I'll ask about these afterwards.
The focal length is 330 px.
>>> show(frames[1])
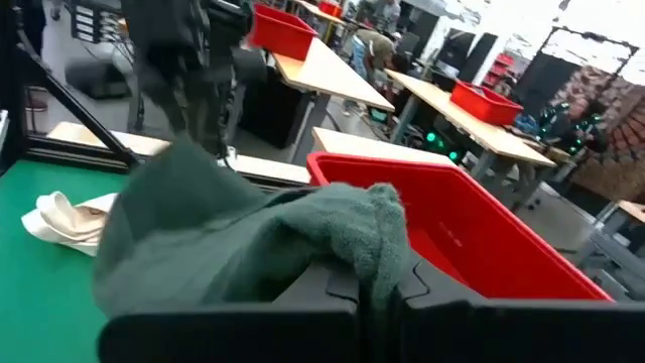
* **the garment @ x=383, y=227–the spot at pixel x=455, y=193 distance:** 81.9 centimeters
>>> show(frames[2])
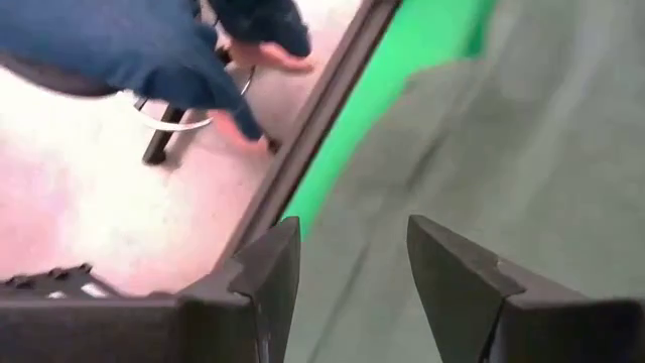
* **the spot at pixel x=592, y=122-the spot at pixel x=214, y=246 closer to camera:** the spot at pixel x=592, y=122
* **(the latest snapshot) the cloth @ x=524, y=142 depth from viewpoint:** 20.5 centimeters
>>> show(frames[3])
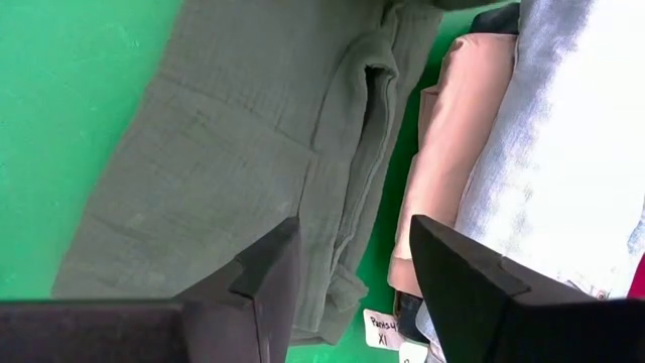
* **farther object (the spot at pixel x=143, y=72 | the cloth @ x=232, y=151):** the cloth @ x=232, y=151
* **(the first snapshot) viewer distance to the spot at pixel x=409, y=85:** 323.0 centimeters
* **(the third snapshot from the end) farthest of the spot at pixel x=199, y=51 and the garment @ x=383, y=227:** the spot at pixel x=199, y=51
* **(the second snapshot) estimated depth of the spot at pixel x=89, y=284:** 37.6 centimeters
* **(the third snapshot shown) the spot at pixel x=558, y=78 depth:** 24.6 centimeters
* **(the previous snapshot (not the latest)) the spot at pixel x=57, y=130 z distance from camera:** 107.0 centimeters
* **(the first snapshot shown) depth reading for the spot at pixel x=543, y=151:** 303.7 centimeters
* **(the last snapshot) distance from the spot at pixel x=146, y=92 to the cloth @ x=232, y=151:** 6.9 centimeters
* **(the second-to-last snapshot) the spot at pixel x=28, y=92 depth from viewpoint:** 109.3 centimeters
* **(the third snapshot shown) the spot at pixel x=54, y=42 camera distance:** 19.3 centimeters
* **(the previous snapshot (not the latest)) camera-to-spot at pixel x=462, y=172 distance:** 20.6 centimeters
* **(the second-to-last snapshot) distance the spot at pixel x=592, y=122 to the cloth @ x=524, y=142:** 4.3 centimeters
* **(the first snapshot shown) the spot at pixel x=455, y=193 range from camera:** 83.7 centimeters
